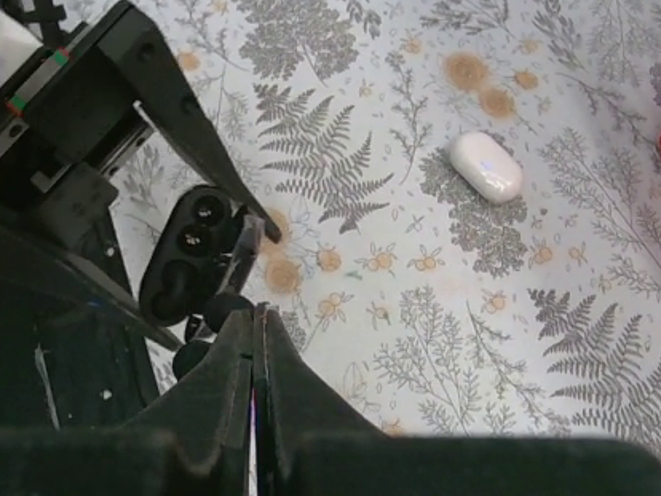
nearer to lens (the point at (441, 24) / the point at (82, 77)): the point at (82, 77)
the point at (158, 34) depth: 22.9 centimetres
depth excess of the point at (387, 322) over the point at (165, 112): 24.2 centimetres
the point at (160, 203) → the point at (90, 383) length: 15.2 centimetres
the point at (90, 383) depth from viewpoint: 44.9 centimetres
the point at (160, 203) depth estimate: 50.1 centimetres
